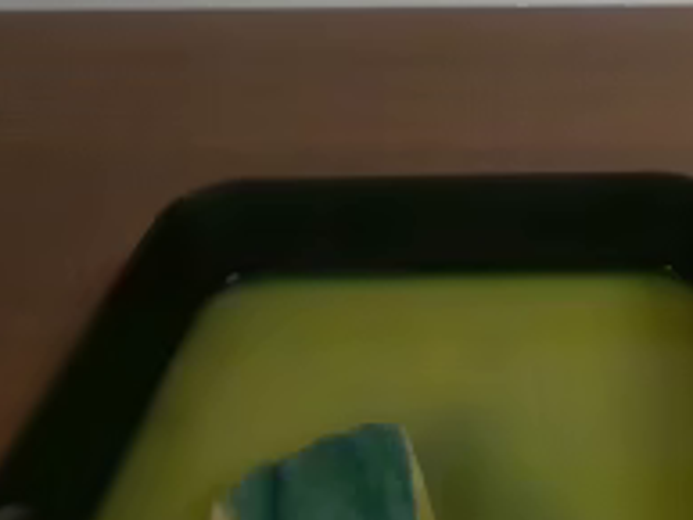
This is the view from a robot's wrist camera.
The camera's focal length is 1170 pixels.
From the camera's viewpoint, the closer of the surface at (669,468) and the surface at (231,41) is the surface at (669,468).
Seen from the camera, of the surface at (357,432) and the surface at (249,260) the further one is the surface at (249,260).
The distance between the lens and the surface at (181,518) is 34 cm.
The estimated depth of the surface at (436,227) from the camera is 41 cm.
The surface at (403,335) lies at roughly 39 cm from the camera.
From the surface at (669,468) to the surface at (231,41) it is 38 cm.
